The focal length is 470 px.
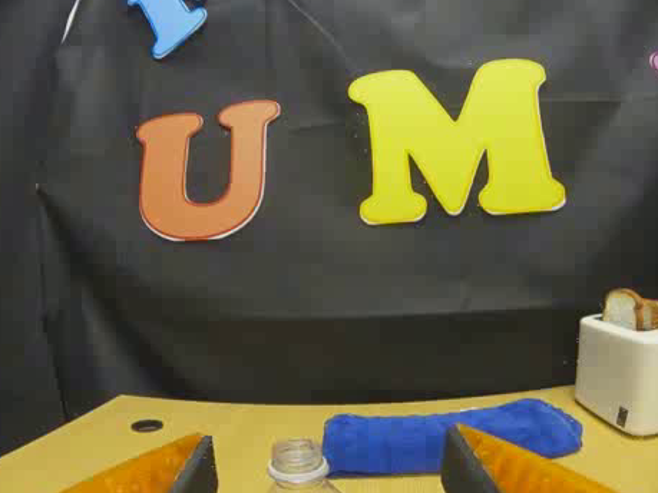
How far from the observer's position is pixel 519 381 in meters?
0.668

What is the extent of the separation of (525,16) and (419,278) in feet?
1.869

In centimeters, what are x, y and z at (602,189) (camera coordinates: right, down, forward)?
(43.7, -10.3, 63.5)

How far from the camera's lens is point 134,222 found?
2.523 feet

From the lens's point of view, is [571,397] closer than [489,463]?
No

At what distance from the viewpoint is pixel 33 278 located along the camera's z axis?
2.412 ft

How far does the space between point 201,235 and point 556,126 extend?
2.044 ft

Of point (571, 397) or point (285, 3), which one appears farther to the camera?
point (285, 3)

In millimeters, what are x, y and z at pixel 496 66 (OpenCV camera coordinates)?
(281, -341, 677)

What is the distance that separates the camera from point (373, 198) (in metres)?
0.699

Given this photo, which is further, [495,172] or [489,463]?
[495,172]

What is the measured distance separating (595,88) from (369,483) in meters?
0.751

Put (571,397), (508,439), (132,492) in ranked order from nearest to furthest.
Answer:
(132,492) < (508,439) < (571,397)

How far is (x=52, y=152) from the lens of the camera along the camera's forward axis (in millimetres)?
793

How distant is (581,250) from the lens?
2.098 ft

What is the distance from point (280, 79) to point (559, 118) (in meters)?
0.489

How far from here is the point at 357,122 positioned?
2.364 ft

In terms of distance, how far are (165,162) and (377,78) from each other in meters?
0.410

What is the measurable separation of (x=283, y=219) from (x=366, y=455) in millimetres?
421

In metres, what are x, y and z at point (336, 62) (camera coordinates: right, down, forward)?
(0.013, -0.365, 0.742)

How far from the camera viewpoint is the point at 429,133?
0.688 m

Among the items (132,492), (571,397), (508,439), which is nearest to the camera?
(132,492)

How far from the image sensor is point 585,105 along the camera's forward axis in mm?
645
